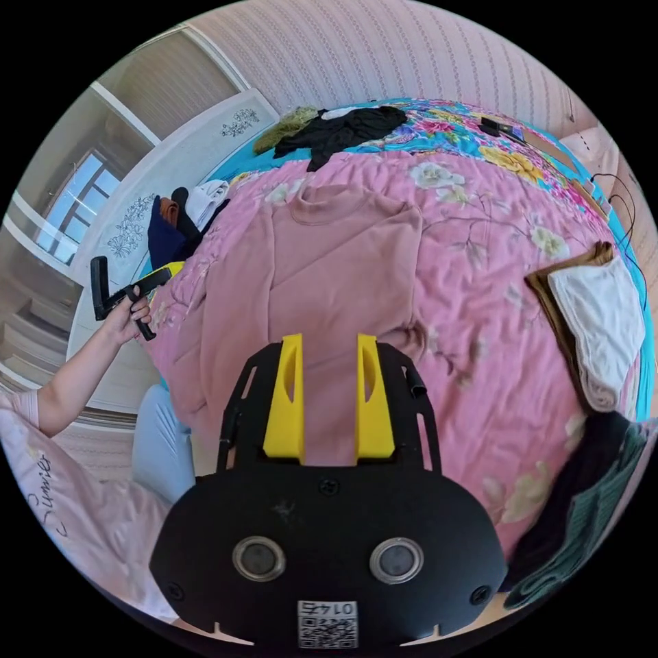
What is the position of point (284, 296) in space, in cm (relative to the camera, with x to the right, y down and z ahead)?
(-6.8, -5.8, 27.8)

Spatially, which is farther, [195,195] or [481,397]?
[195,195]

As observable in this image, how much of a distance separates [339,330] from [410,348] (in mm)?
83

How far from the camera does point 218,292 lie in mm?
352

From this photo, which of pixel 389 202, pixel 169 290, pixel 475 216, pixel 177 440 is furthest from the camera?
pixel 169 290

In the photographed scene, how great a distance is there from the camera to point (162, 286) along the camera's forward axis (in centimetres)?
50.8

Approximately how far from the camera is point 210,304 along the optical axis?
1.122ft

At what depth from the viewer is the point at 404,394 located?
77mm

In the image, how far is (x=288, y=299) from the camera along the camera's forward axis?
10.67 inches

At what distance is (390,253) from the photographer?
0.233 metres

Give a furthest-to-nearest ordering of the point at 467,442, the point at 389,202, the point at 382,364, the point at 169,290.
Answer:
the point at 169,290 > the point at 389,202 > the point at 467,442 > the point at 382,364

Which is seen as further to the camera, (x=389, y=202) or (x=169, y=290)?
(x=169, y=290)

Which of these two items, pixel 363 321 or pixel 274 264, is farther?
pixel 274 264

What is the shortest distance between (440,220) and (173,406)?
0.619 m

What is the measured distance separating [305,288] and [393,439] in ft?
0.781

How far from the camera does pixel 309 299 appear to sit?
0.839 ft

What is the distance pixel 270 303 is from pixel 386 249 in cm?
18.7

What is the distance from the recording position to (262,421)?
67mm

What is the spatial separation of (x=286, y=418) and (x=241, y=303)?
11.45 inches

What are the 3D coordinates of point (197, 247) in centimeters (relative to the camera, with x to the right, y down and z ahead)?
(-42.2, -28.1, 49.3)

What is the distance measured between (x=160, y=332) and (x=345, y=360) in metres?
0.541

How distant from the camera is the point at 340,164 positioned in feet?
1.194

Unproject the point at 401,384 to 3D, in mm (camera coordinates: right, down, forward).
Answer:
(32, 22, 82)
